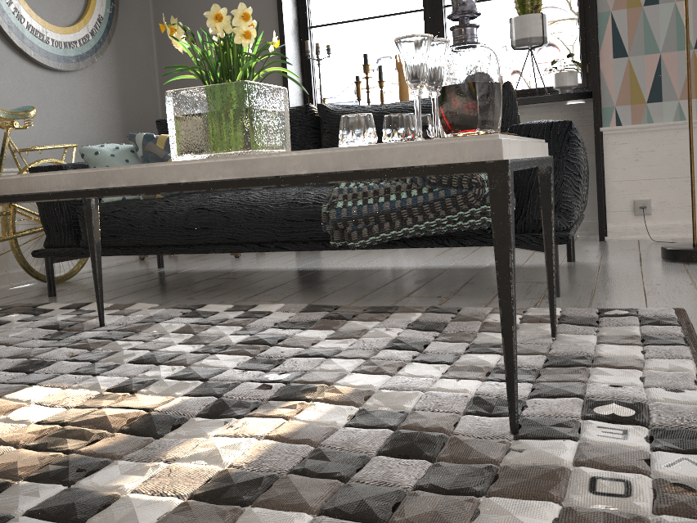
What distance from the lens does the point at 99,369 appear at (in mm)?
1799

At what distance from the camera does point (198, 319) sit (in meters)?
2.35

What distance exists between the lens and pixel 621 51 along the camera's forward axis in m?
3.75

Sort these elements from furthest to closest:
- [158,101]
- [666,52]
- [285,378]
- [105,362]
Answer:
[158,101] → [666,52] → [105,362] → [285,378]

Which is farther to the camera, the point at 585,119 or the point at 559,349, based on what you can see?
the point at 585,119

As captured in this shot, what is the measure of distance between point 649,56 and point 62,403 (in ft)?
10.9

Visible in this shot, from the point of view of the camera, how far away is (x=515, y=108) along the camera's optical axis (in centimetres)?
305

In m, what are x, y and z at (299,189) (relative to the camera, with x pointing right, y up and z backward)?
(-0.20, 0.29, -2.87)

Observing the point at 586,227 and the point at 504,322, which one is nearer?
the point at 504,322

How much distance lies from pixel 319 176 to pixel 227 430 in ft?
1.57

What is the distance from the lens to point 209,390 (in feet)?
5.08

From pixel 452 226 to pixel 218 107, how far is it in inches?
41.4

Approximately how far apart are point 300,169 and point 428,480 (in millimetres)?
559

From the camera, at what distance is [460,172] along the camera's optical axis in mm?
1162

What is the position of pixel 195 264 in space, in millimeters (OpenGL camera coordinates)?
(-857, -18, -4027)

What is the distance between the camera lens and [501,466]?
107 cm

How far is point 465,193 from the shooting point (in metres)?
2.38

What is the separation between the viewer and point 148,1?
15.3ft

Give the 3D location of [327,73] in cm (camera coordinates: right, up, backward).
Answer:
(-107, 970, -3682)

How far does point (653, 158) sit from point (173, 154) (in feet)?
9.51

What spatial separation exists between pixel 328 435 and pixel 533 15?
10.5ft

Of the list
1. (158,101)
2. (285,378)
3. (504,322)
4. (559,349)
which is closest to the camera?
(504,322)

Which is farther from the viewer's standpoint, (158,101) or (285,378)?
(158,101)
